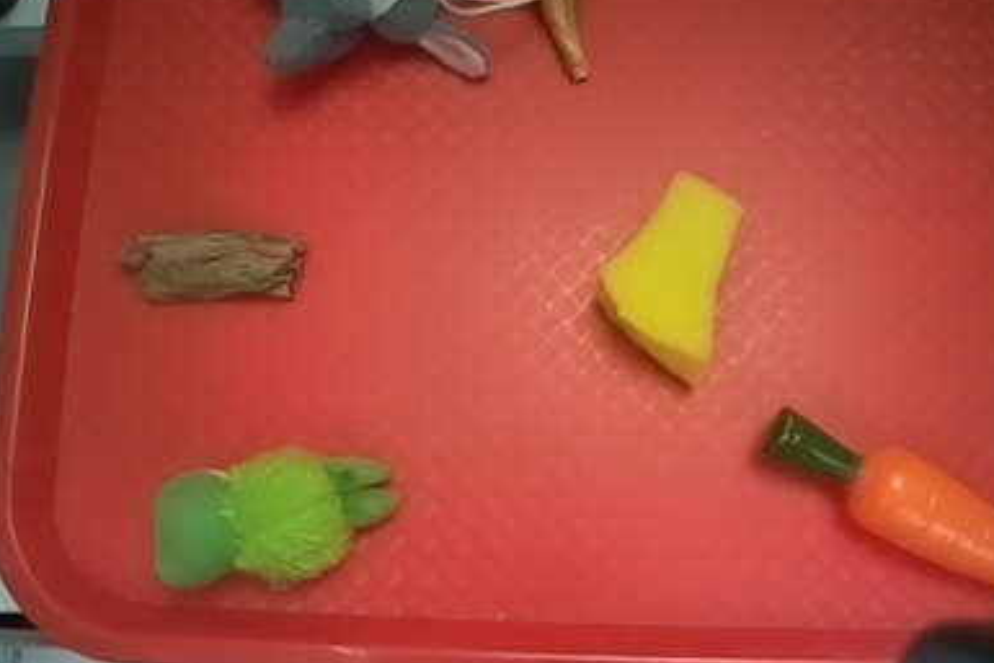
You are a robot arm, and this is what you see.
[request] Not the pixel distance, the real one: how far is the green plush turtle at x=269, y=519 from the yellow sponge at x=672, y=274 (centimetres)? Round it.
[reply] approximately 15 cm
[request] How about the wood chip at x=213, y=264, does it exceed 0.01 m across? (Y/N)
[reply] Y
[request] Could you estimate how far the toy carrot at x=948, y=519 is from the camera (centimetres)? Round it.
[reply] approximately 28 cm
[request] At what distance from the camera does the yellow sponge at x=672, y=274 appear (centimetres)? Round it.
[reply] approximately 27 cm
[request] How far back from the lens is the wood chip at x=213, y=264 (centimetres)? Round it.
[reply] approximately 29 cm
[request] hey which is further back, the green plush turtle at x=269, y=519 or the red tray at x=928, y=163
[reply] the red tray
